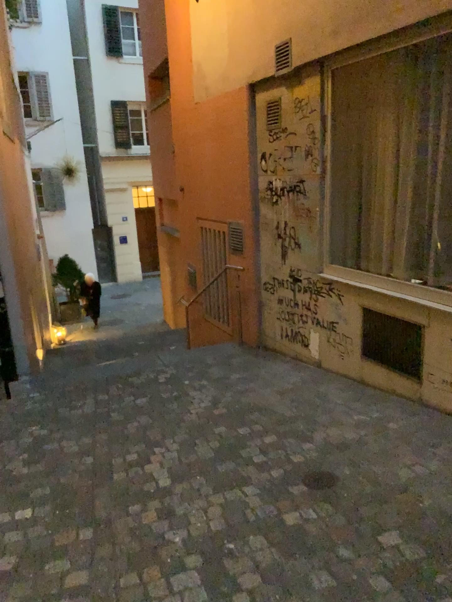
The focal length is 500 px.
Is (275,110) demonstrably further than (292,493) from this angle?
Yes

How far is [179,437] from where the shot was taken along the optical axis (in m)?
3.24

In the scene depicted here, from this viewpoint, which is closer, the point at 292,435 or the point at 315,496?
the point at 315,496

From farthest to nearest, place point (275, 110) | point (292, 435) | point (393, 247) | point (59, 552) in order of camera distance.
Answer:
1. point (275, 110)
2. point (393, 247)
3. point (292, 435)
4. point (59, 552)

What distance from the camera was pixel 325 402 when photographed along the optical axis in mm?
3588

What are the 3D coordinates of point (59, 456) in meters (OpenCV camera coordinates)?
(-1.03, 1.00, 3.10)

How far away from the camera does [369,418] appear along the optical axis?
3.21 meters

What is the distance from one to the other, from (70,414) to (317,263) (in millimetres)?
2327

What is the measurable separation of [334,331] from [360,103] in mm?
1796

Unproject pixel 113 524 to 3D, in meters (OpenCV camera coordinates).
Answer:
(-0.52, 1.07, 2.34)

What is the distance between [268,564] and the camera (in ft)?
6.48

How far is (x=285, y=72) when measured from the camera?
4141 mm

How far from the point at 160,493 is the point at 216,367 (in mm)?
2194

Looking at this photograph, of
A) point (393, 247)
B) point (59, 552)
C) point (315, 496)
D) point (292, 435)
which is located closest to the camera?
point (59, 552)

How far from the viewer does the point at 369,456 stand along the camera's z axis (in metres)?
2.73

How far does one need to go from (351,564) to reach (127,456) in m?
1.54

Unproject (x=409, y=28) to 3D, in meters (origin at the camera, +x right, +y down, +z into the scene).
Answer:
(1.11, -1.60, 3.02)

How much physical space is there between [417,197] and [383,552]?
2388mm

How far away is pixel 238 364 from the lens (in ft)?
15.6

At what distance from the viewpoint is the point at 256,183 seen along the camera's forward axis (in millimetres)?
4887

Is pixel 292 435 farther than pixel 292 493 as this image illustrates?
Yes

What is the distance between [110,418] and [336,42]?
10.2 feet

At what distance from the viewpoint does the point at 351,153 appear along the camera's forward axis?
13.1 feet
